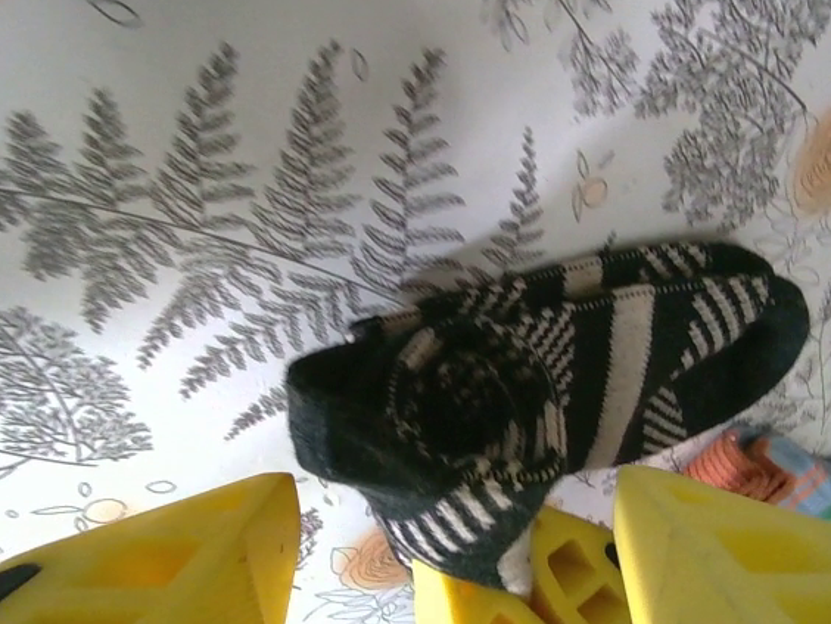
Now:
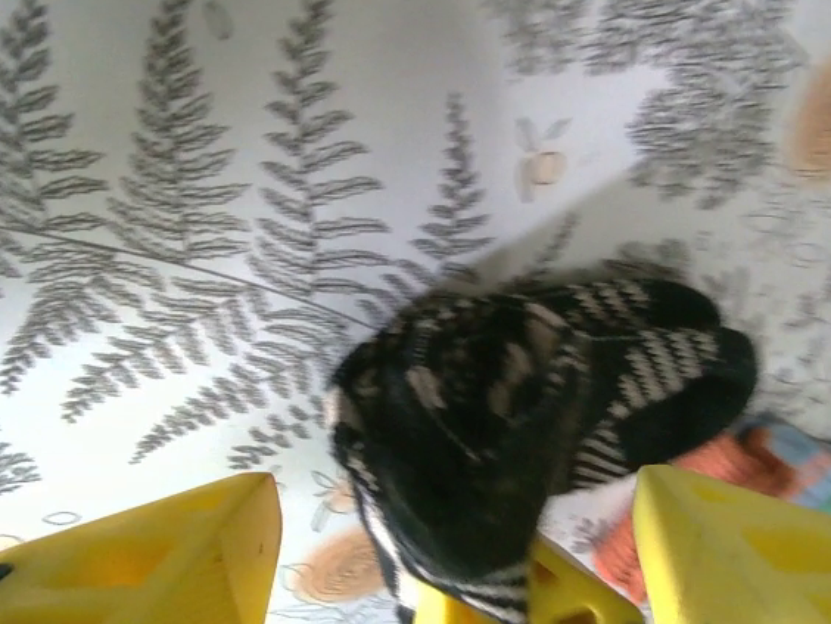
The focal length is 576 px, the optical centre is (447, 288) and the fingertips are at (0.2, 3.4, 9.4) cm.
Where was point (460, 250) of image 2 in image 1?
[518, 260]
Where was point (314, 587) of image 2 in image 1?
[357, 572]
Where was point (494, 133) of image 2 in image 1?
[556, 163]
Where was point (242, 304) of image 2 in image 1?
[340, 299]
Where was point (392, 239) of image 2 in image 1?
[466, 248]
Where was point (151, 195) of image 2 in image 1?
[285, 202]
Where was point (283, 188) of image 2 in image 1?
[388, 200]
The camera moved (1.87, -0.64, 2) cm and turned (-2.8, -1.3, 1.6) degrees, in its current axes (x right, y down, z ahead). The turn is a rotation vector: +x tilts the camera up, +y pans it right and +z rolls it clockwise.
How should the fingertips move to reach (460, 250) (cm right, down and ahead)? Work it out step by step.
Match in image 1: (518, 260)
Lens distortion: small
Without the rotation = (518, 260) rotated by (2.8, 1.3, -1.6) degrees = (530, 229)
Disparity in x = 530 - 460 = 70 px
Pixels from centre = 530 - 447 = 83 px
Depth = (focal length * move right - pixels from centre * move ahead) / disparity = (576 * 1.87 - 83 * 2) / 70 = (1077.12 - 166) / 70 = 911.12 / 70 = 13.0 cm
Right of the camera = (x - centre x) * depth / focal length = (460 - 447) * 13.0 / 576 = 0.3 cm
Down from the camera = (y - centre y) * depth / focal length = (250 - 288) * 13.0 / 576 = -0.9 cm
Offset = (right, down, depth) - fingertips = (0.3, -0.9, 13.0) - (0.2, 3.4, 9.4) = (0.1, -4.3, 3.6) cm
Would the fingertips close on that exact spot? no
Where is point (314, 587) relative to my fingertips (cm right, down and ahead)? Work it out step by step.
Match in image 1: (357, 572)
Lens distortion: small
Without the rotation = (357, 572) rotated by (2.8, 1.3, -1.6) degrees = (380, 539)
Disparity in x = 380 - 314 = 66 px
Pixels from centre = 380 - 447 = -67 px
Depth = (focal length * move right - pixels from centre * move ahead) / disparity = (576 * 1.87 - (-67) * 2) / 66 = (1077.12 - (-134)) / 66 = 1211.12 / 66 = 18.4 cm
Right of the camera = (x - centre x) * depth / focal length = (314 - 447) * 18.4 / 576 = -4.2 cm
Down from the camera = (y - centre y) * depth / focal length = (587 - 288) * 18.4 / 576 = 9.6 cm
Offset = (right, down, depth) - fingertips = (-4.2, 9.6, 18.4) - (0.2, 3.4, 9.4) = (-4.4, 6.2, 9.0) cm
Would the fingertips close on that exact spot? no
